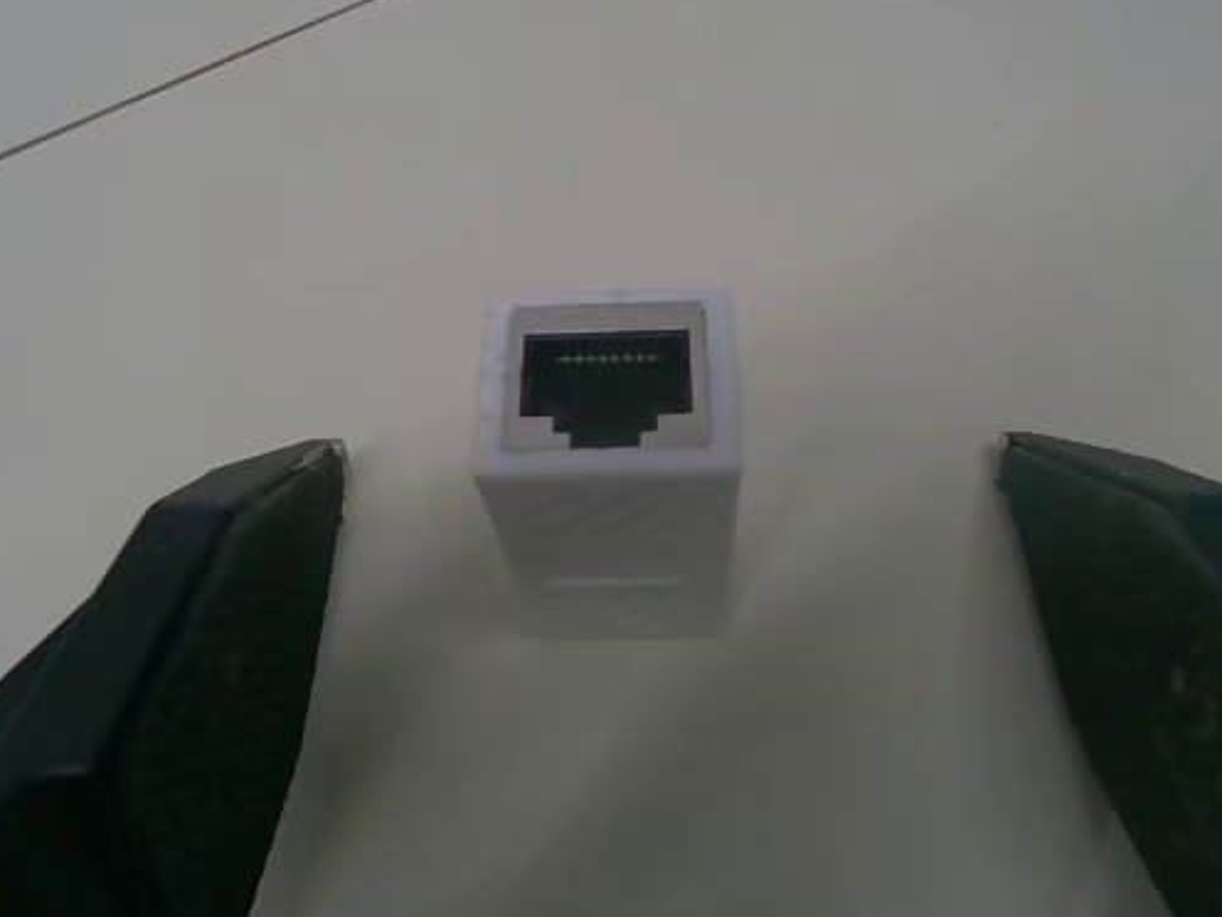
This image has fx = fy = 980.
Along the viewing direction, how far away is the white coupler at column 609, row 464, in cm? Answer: Approx. 7.7 centimeters
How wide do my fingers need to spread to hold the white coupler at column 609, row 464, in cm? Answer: Approx. 2.0 centimeters
